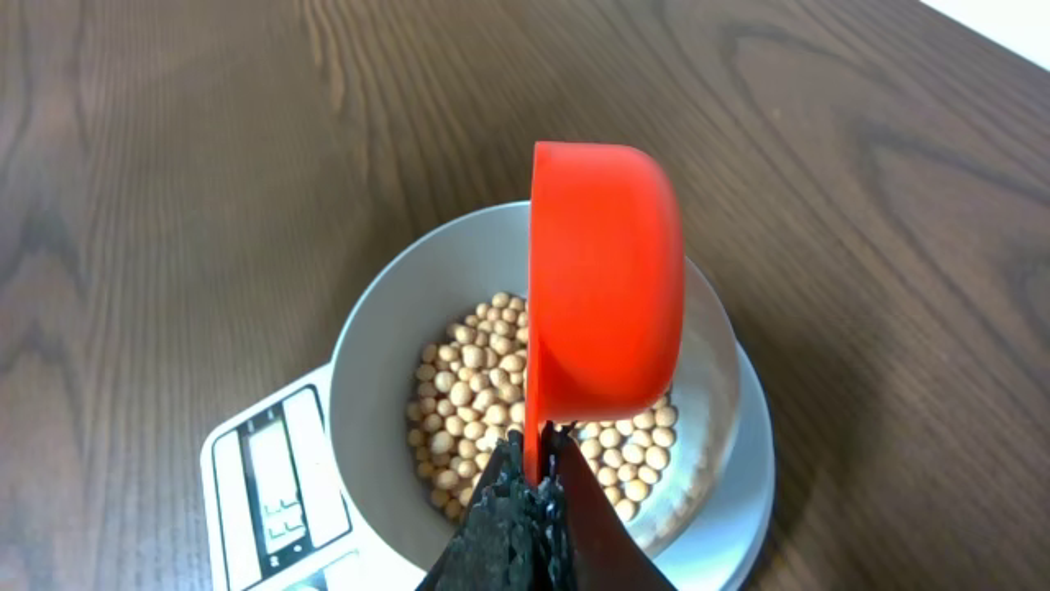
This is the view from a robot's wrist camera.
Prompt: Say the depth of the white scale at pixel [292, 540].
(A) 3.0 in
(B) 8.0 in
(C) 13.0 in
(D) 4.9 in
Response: (B)

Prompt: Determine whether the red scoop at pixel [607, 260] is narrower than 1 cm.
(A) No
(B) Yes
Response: (A)

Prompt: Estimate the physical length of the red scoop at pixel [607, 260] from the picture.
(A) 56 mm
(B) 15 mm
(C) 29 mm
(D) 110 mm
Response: (A)

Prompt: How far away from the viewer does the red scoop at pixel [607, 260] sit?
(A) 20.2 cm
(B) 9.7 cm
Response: (B)

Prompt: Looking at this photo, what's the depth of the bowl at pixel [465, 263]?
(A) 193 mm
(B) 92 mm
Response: (A)

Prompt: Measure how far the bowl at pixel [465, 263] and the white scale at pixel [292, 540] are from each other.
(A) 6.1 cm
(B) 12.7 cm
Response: (B)

